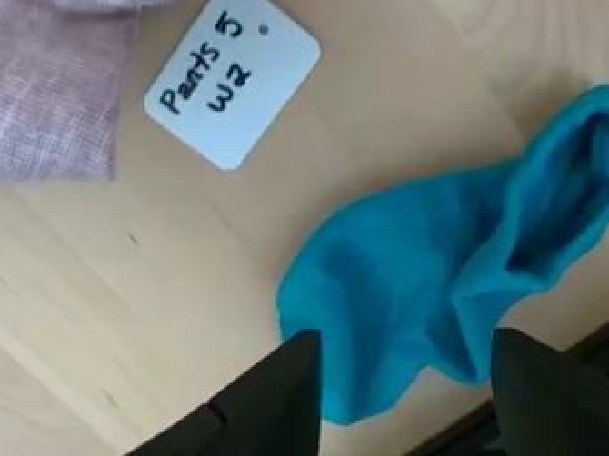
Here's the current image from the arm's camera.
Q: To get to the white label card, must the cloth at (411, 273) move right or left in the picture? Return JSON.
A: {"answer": "left"}
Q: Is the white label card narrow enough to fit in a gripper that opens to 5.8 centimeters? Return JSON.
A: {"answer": true}
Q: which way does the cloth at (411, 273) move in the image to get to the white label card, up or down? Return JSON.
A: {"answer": "up"}
